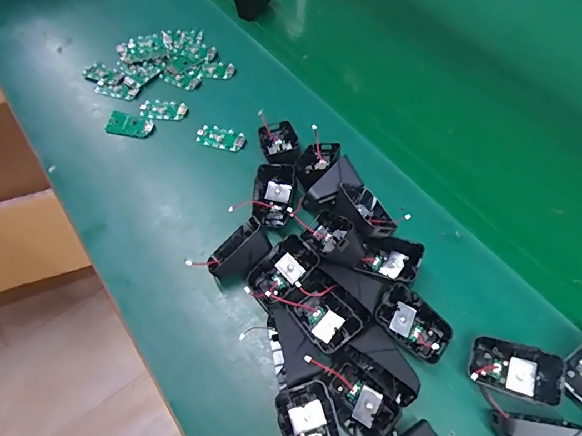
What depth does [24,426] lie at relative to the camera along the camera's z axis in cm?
108.2

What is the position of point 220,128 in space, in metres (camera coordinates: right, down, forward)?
(-0.094, -0.119, 0.528)

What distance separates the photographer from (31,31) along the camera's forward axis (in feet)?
2.179

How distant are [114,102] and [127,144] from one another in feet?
0.260

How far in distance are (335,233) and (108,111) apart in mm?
375

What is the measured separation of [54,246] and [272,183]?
68.4 centimetres

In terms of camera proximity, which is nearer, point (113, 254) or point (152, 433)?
point (113, 254)

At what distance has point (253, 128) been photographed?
1.700 feet

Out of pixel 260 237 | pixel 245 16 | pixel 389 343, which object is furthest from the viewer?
pixel 245 16

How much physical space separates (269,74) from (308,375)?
0.402 meters

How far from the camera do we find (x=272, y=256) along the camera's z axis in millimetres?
406

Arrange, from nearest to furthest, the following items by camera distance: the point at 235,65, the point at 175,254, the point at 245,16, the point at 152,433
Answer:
the point at 175,254, the point at 235,65, the point at 245,16, the point at 152,433

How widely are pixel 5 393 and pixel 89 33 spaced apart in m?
1.017

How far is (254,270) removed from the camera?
403 millimetres

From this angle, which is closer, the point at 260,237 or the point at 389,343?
the point at 389,343

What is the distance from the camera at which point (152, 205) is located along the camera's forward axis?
468 mm

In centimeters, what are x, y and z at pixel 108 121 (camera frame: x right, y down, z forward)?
(-24.8, -13.1, 54.4)

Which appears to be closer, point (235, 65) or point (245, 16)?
point (235, 65)

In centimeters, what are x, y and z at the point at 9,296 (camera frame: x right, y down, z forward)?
(-82.9, 23.2, 117.8)

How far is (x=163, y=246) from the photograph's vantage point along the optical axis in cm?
44.2

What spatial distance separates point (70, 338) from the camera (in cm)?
117.6

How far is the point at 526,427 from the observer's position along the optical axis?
0.310 m

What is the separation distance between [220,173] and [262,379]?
238mm
